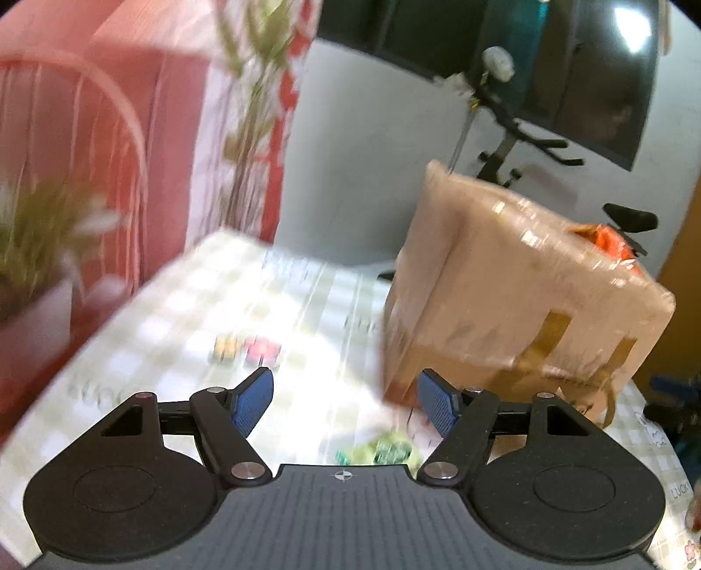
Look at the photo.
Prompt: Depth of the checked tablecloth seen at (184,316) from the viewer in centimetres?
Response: 35.5

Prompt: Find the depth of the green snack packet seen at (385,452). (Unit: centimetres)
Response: 25.2

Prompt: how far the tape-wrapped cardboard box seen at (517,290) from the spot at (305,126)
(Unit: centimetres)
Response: 101.8

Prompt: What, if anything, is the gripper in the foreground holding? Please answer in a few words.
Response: Nothing; its fingers are open.

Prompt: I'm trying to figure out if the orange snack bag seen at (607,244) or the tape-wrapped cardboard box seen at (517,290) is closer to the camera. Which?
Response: tape-wrapped cardboard box

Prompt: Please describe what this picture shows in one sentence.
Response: A black two-fingered gripper is positioned over a table with a checked, patterned covering, on which there are a large brown box and a small green item, with an exercise bike in the background.

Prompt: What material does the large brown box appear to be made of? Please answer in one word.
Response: Cardboard

